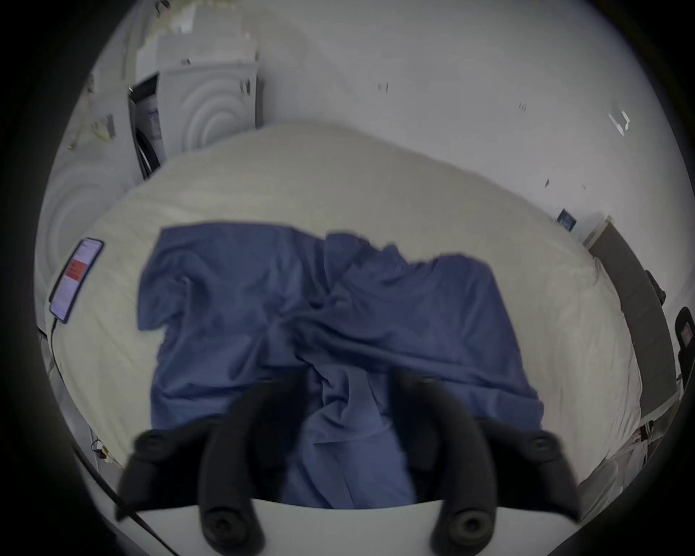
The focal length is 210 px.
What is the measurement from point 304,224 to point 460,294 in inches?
9.02

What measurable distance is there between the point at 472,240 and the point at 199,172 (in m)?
0.58

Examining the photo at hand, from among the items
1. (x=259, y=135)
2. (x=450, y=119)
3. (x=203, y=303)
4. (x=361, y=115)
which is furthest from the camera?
(x=361, y=115)

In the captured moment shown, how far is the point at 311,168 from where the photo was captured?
1.282 ft

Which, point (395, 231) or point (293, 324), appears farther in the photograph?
point (395, 231)

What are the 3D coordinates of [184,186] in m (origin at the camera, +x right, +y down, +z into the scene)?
(-0.320, -0.181, 0.291)

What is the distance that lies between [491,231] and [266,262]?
46.1 centimetres

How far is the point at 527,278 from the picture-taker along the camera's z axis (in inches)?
12.45

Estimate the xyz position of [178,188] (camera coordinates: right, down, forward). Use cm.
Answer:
(-33.1, -17.7, 28.5)

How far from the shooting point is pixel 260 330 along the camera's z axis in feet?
0.49

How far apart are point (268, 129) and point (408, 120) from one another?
62.2 centimetres

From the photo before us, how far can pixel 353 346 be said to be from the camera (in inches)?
6.29

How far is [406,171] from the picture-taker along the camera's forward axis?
1.613 ft

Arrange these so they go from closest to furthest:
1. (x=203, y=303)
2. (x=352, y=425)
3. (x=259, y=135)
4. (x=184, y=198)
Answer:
(x=352, y=425) → (x=203, y=303) → (x=184, y=198) → (x=259, y=135)

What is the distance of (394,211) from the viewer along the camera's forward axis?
0.34 metres

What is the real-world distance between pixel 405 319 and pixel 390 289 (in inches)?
1.43

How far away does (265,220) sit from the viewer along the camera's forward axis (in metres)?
0.27

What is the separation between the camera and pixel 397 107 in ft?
2.32

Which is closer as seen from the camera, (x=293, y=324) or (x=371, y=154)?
(x=293, y=324)

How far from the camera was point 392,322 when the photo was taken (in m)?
0.18

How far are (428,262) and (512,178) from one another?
102.3 cm

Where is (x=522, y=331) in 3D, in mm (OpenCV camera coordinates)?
(268, 81, 234)

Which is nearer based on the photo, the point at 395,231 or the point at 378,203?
the point at 395,231
